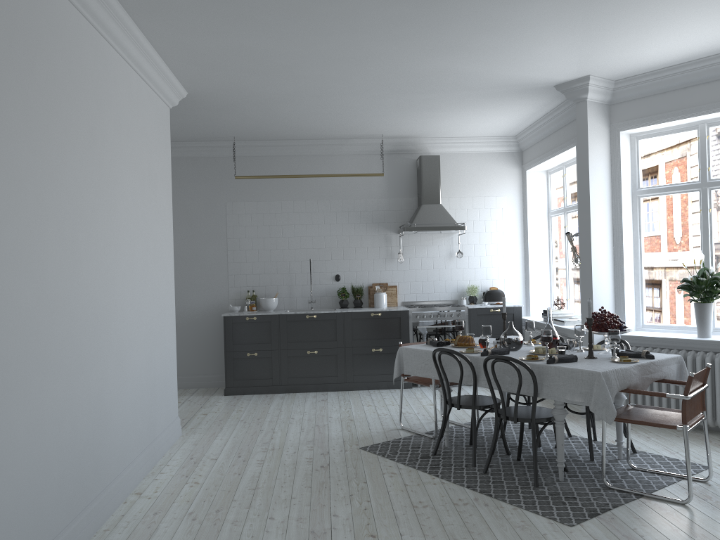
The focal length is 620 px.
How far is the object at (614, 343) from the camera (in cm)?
453.7
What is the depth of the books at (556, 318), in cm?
777.8
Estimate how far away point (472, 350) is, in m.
5.10
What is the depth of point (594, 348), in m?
5.07
